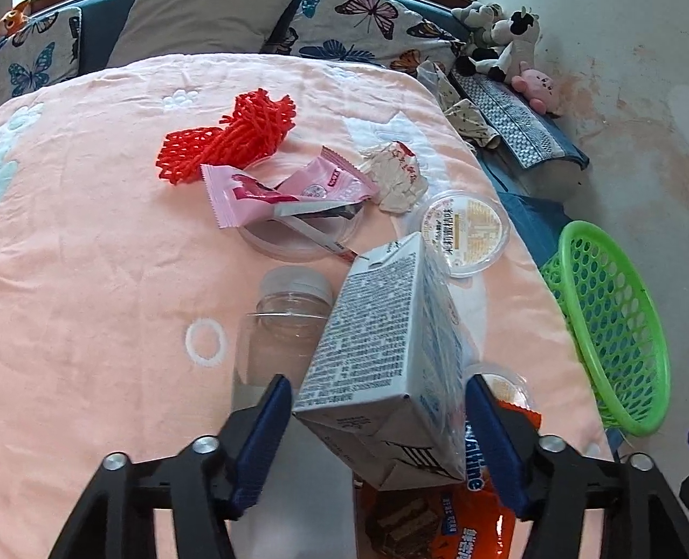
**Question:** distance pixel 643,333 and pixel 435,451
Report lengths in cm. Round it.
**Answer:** 46

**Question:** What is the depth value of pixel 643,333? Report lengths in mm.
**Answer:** 328

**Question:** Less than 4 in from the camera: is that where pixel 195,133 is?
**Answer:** nope

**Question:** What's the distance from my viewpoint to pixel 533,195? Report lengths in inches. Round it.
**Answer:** 36

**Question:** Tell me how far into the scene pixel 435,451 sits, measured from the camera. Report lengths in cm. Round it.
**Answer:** 9

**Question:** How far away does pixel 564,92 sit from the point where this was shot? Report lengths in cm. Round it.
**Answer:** 86

